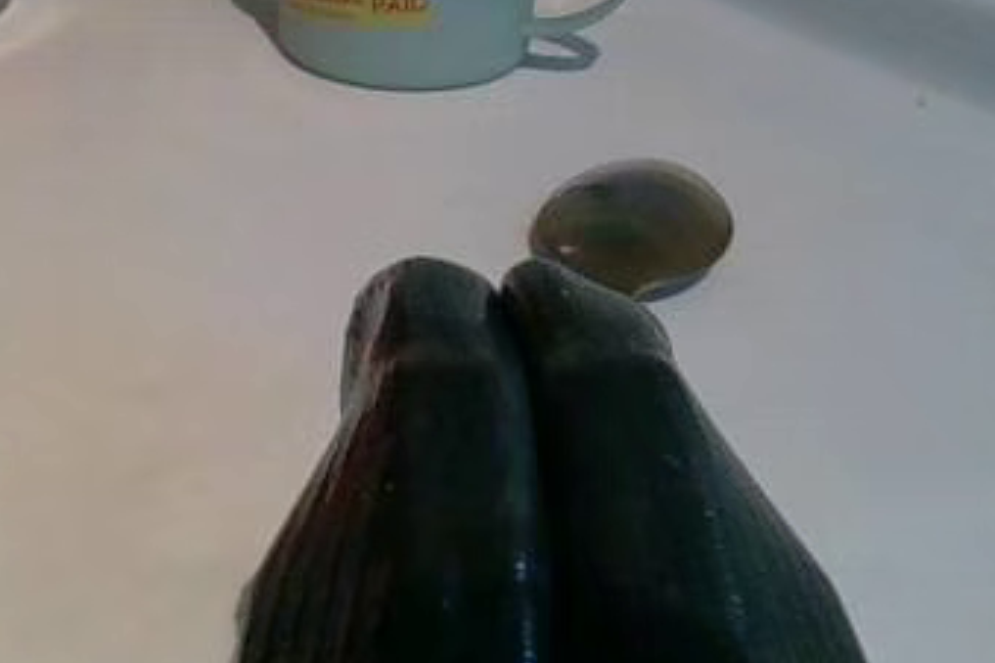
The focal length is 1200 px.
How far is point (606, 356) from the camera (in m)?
0.08
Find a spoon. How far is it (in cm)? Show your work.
Location: (641, 227)
Edge pixels: (557, 188), (716, 257)
Span in the image = sqrt((716 - 557)^2 + (257 - 188)^2) = 173 px
Actual span ≈ 4.1 cm
Distance = focal length * actual span / span in the image = 1200 * 4.1 / 173 = 28.4 cm
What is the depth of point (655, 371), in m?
0.08
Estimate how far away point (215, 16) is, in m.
0.39
